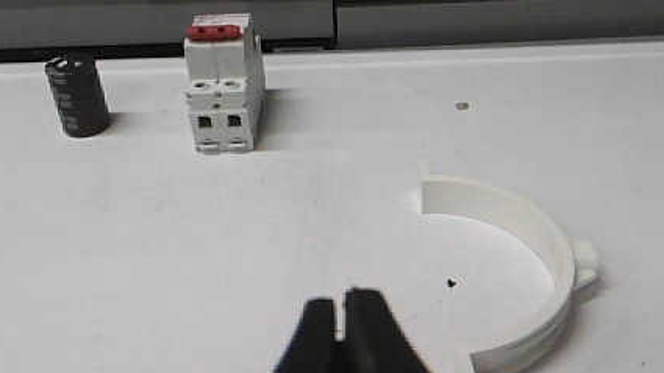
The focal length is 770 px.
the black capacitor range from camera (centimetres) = 46.6
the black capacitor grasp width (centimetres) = 2.8
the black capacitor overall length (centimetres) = 5.1
